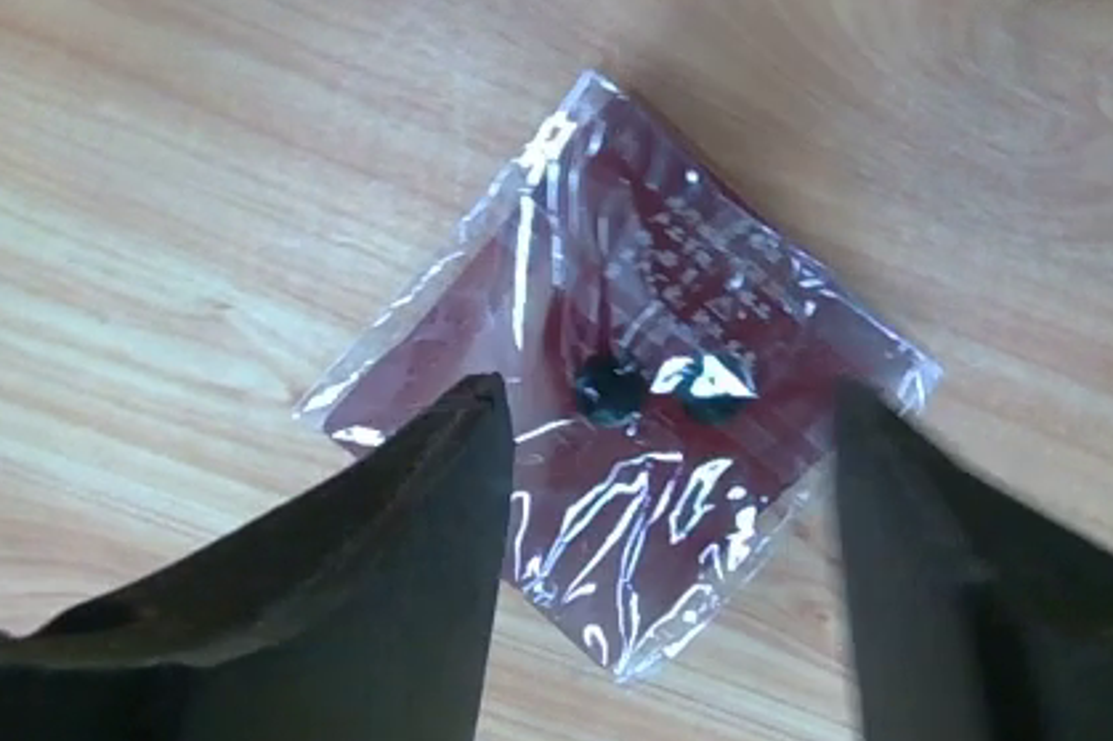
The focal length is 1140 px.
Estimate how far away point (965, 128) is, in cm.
16.4
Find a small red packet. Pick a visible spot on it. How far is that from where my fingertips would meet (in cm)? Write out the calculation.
Where the fingertips would meet: at (625, 413), depth ≈ 14.9 cm
Small red packet: at (670, 333), depth ≈ 16.7 cm
Ahead = object depth - fingertip depth = 16.7 - 14.9 = 1.8 cm
Right of the fingertips ≈ 0.6 cm
Down from the fingertips ≈ -1.0 cm
Total distance = √(ahead² + right² + down²) = √(1.8² + 0.6² + (-1.0)²) = 2.1 cm
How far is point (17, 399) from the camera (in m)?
0.177
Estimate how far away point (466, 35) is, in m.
0.163
